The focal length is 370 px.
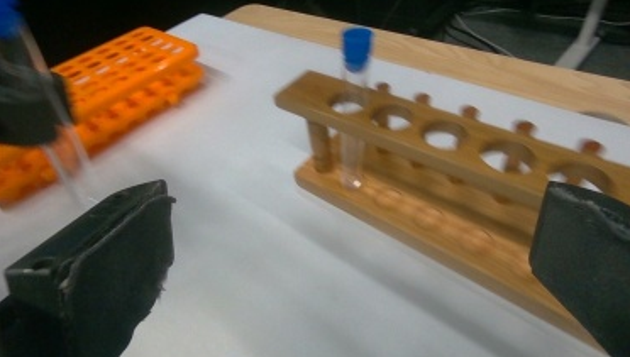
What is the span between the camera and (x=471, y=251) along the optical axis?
215 millimetres

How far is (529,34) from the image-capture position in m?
1.571

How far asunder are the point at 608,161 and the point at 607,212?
0.112 metres

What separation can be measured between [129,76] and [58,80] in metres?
0.220

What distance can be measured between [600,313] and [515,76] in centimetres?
37.0

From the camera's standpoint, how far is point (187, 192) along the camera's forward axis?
306 millimetres

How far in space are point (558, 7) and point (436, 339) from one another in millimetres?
2020

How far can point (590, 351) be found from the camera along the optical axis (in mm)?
184

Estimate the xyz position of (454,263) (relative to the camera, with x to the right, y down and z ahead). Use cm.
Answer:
(8.2, 5.0, 21.8)

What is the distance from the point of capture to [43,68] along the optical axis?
159 mm

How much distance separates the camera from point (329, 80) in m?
0.233

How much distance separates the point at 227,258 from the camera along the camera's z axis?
25.5 cm

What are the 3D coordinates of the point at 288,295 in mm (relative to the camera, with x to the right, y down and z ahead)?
(-16, 72, 229)

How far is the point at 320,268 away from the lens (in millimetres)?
238

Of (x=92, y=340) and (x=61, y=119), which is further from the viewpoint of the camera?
(x=61, y=119)

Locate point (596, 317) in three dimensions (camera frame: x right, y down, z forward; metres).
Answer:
(0.054, 0.027, 0.071)

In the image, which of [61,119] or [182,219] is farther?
[182,219]

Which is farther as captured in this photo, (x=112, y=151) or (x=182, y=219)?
(x=112, y=151)

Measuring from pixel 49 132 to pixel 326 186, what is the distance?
0.167m

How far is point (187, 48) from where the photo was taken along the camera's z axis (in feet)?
1.279

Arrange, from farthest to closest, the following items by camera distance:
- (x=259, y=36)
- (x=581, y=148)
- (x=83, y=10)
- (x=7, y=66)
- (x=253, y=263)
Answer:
1. (x=83, y=10)
2. (x=259, y=36)
3. (x=253, y=263)
4. (x=581, y=148)
5. (x=7, y=66)

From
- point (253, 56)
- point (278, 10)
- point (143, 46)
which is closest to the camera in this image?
point (143, 46)

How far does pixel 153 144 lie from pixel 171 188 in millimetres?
73
